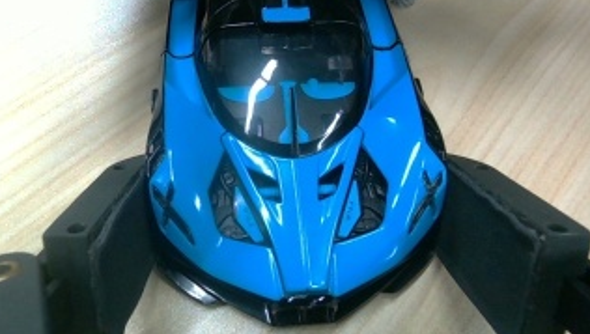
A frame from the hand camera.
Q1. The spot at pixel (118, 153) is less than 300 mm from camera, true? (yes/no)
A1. yes

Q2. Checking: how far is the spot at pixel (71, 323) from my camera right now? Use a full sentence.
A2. Measured from the camera, the spot at pixel (71, 323) is 59 mm away.

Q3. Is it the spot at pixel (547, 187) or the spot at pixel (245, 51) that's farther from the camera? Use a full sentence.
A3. Comparing the spot at pixel (245, 51) and the spot at pixel (547, 187), the more distant object is the spot at pixel (547, 187).

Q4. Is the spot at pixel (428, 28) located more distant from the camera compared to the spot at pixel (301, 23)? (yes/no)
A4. yes

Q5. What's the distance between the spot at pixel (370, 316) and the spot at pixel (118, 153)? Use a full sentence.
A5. The spot at pixel (118, 153) lies at a distance from the spot at pixel (370, 316) of about 81 mm.

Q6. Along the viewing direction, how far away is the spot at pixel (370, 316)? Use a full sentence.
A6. From where the picture was taken, the spot at pixel (370, 316) is about 100 mm away.

